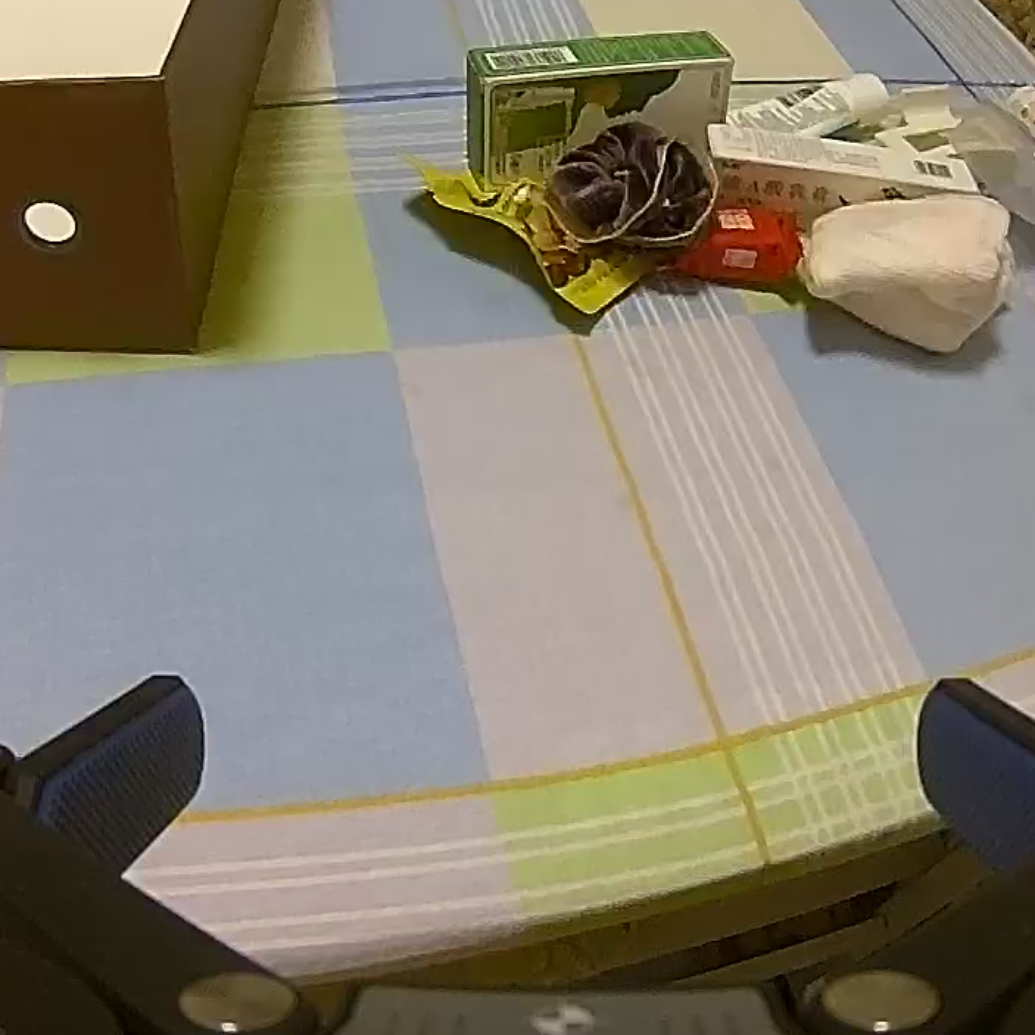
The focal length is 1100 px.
- If this photo were printed and then turned round through a full circle, which side would the white cloth at [913, 267] be on, right or left?
- right
- Which border of the frame, right or left, lies nearest the white cloth at [913, 267]?
- right
